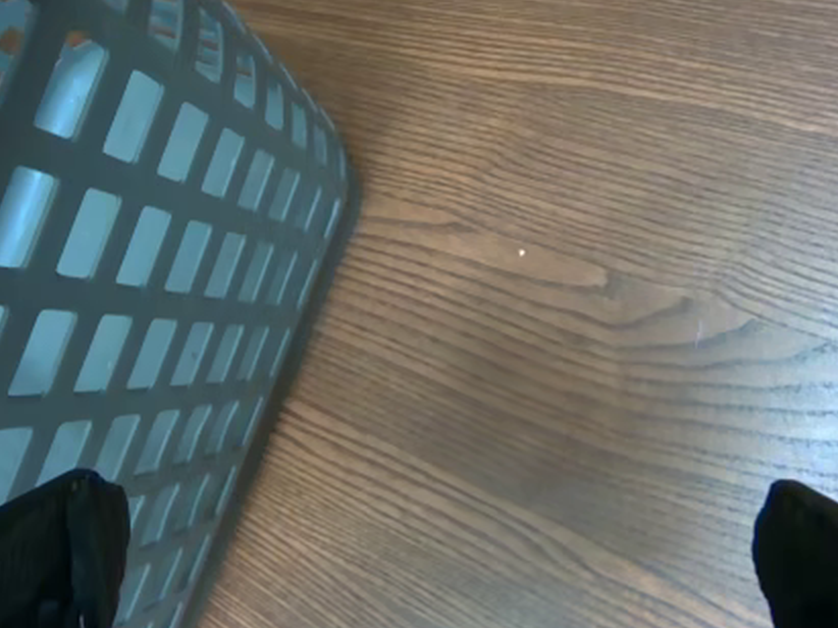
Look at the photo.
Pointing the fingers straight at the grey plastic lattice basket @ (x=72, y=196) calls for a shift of 10 cm to the left and 1 cm up.
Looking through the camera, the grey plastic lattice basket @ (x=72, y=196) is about 18 cm away.
